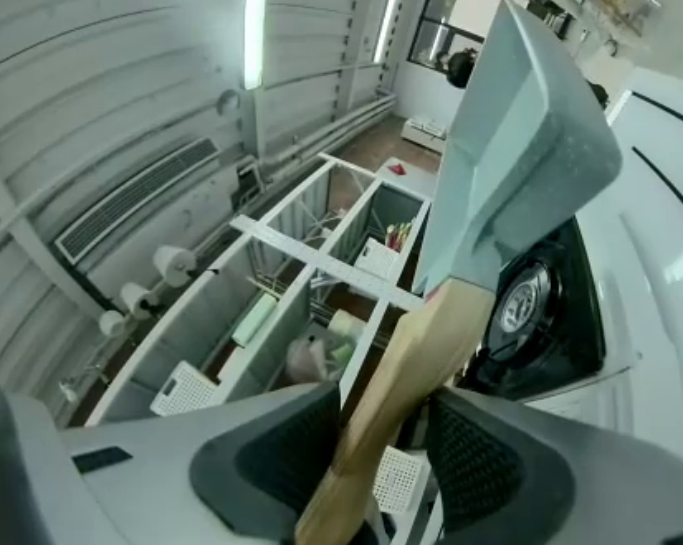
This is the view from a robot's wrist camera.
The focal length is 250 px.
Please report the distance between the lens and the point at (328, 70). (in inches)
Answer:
approx. 103.0 in
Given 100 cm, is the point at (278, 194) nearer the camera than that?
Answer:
no
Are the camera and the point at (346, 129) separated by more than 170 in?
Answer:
no
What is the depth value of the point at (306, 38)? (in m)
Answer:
approx. 2.043 m
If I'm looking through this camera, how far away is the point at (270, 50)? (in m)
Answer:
approx. 1.815 m
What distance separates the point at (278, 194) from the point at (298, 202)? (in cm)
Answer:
approx. 97.0 cm
